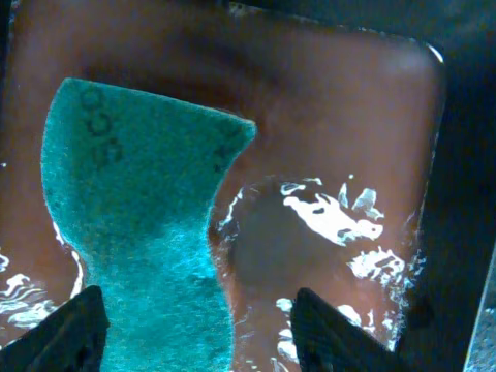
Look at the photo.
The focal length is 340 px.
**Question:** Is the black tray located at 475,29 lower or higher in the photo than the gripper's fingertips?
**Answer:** higher

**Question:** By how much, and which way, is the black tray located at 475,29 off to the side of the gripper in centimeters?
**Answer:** 10 to the right

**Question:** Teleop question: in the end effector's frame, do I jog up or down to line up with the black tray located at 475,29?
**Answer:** up

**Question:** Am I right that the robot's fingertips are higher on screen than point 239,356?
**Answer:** yes

